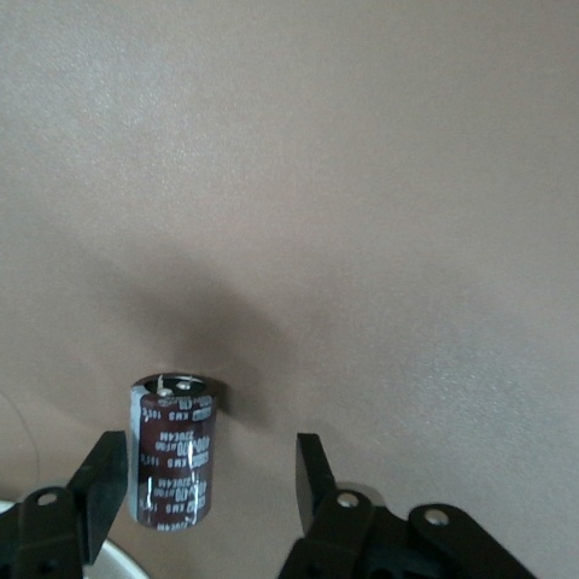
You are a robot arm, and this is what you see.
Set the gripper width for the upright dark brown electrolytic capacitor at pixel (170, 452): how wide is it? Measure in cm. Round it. ~3 centimetres
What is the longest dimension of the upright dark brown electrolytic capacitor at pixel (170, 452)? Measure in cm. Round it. ~5 centimetres
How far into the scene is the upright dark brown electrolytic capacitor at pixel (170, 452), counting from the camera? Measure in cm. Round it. ~15 centimetres
